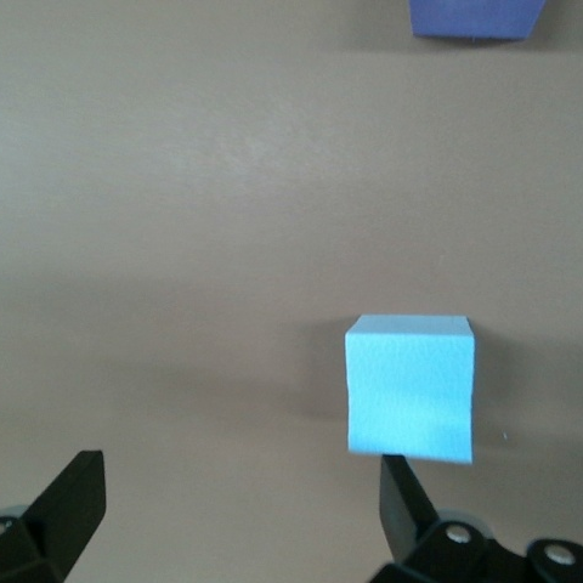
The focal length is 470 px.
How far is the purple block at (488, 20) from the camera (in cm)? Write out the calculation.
True size ≈ 5.9 cm
Endpoints: (411, 20), (537, 20)
Size in the image = 537 - 411 = 126 px
Depth = focal length * true size / size in the image = 470 * 5.9 / 126 = 22.0 cm
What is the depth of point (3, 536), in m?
0.105
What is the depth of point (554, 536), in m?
0.268
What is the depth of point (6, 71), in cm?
34.3
